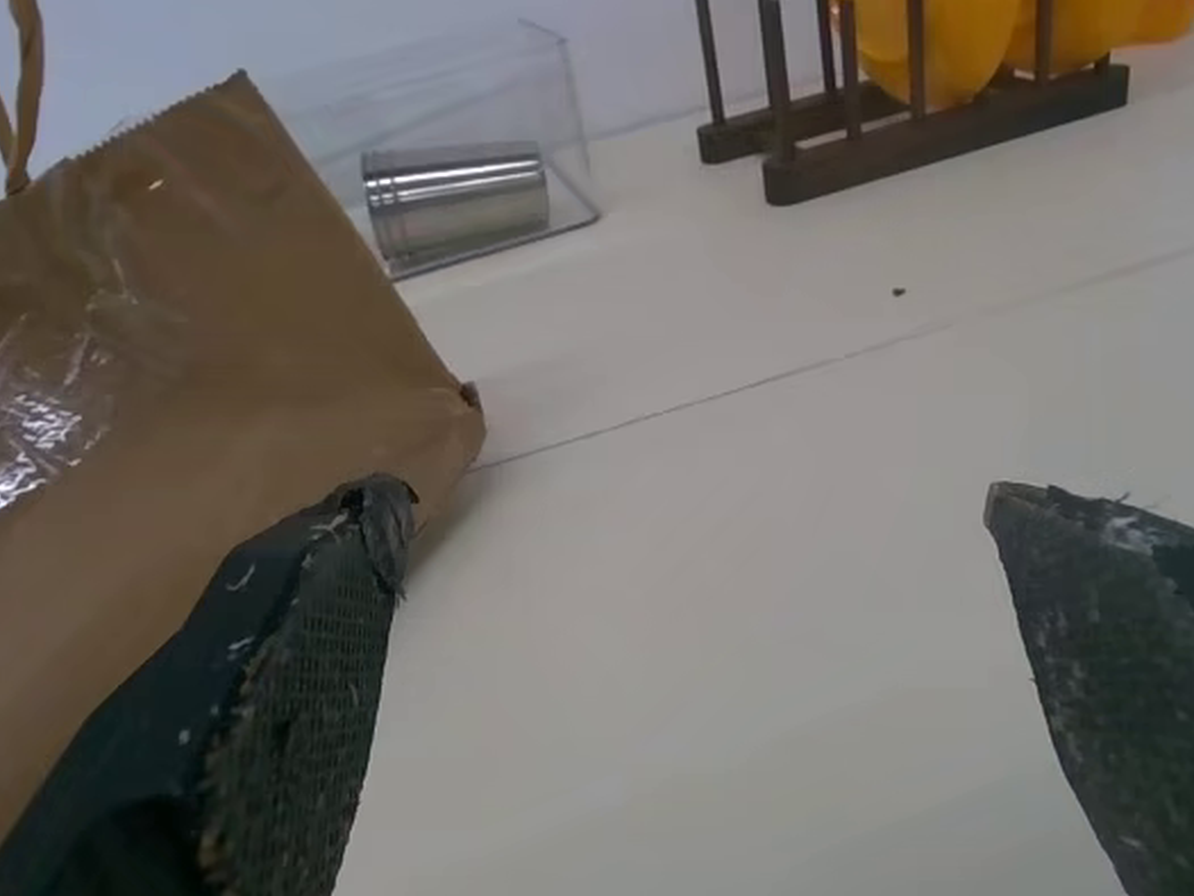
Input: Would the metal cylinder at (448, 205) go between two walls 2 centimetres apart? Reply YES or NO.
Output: NO
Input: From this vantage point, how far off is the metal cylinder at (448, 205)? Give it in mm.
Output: 462 millimetres
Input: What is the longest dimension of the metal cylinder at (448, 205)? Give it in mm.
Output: 89 millimetres
